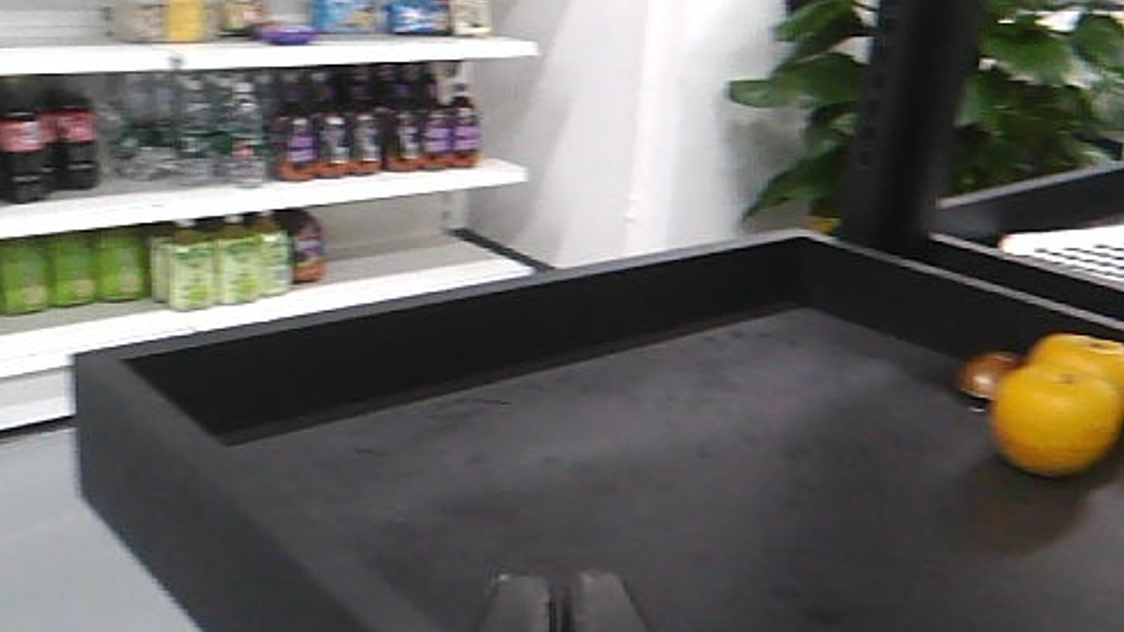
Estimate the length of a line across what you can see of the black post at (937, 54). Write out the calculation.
True size ≈ 9.2 cm
Edge pixels: (875, 44), (972, 61)
Apparent size = √((972 - 875)² + (61 - 44)²) = 98 px
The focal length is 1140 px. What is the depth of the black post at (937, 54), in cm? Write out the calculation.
Distance = focal length × true size / apparent size = 1140 × 9.2 / 98 = 107.0 cm
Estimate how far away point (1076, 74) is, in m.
2.32
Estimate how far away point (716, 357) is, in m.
1.01
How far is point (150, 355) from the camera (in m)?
0.73
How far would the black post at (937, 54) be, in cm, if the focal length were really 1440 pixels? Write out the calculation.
Distance = focal length × true size / apparent size = 1440 × 9.2 / 98 = 135.2 cm
